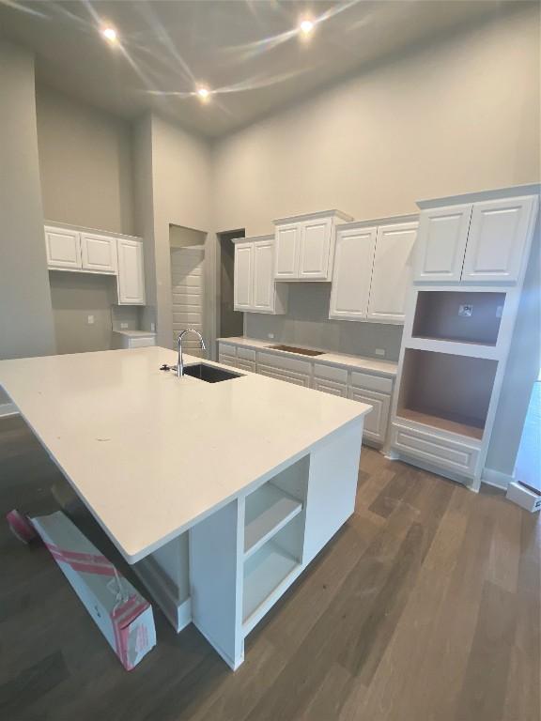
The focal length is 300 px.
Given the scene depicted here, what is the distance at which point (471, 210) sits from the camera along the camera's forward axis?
2111 mm

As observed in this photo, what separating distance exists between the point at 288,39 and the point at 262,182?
1.46 meters

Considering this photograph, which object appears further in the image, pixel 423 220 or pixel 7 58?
pixel 7 58

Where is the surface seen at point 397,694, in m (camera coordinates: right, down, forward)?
(0.46, 1.22, 1.08)

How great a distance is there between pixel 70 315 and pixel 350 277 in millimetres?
3751

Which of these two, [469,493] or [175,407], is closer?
[175,407]

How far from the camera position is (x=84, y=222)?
409 cm

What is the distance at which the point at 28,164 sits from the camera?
3.10 m

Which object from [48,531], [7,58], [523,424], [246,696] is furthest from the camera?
[7,58]

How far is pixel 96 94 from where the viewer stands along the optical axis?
3.66 m

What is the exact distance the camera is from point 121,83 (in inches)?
135

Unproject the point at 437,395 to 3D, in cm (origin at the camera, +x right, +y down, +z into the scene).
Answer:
(158, 33, 280)

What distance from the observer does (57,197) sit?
12.6 feet

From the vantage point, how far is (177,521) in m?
0.74

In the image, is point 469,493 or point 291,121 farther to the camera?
point 291,121

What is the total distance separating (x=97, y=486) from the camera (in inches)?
34.0

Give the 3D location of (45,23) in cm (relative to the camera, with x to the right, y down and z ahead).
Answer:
(-203, -305, 268)

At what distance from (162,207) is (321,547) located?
4.49m

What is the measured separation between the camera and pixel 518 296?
2025 millimetres

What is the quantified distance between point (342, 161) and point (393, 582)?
12.5 feet

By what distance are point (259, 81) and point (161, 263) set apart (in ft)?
8.06

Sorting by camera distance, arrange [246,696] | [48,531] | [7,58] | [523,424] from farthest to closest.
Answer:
1. [7,58]
2. [523,424]
3. [48,531]
4. [246,696]

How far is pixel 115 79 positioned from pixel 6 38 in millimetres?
950
